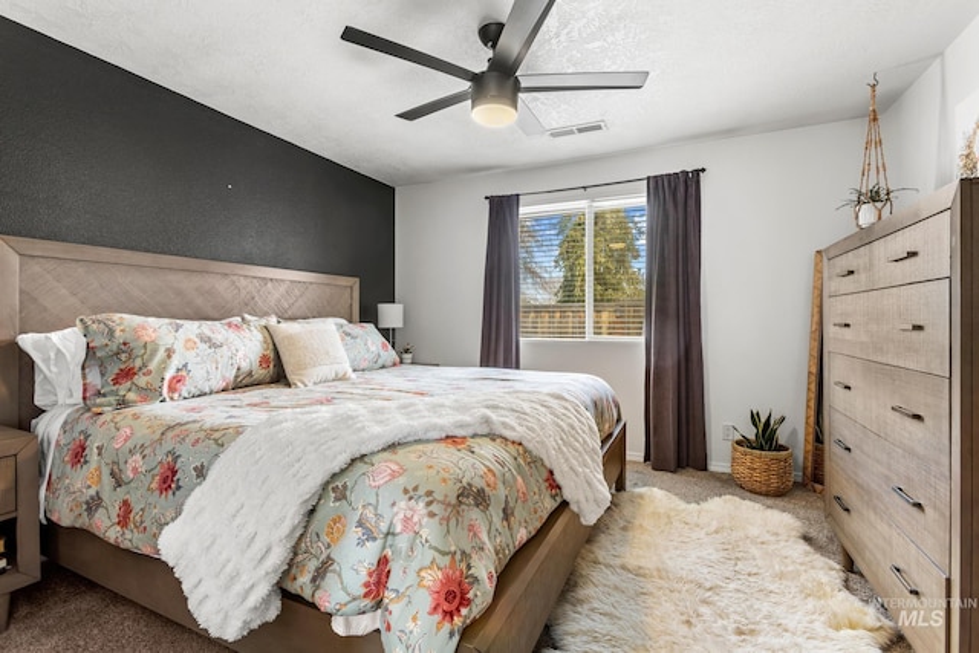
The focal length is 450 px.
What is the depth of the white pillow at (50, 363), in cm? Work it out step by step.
Opposite edges: (51, 331), (51, 409)
Real span ≈ 33.3 cm
Apparent span = 409 − 331 = 78 px
Distance from the camera = focal length × real span ÷ apparent span = 450 × 33.3 ÷ 78 = 192.1 cm
